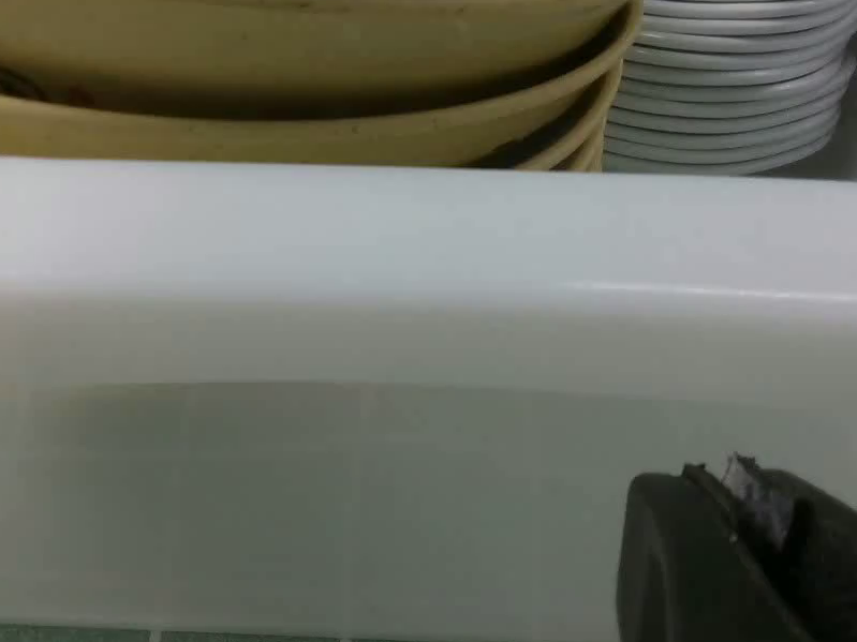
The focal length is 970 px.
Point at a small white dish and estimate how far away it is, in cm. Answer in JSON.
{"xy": [769, 136], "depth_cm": 35.8}
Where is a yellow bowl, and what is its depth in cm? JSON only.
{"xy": [26, 27], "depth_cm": 14.8}
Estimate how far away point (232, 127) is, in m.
0.16
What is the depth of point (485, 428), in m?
0.16
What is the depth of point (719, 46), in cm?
33.2
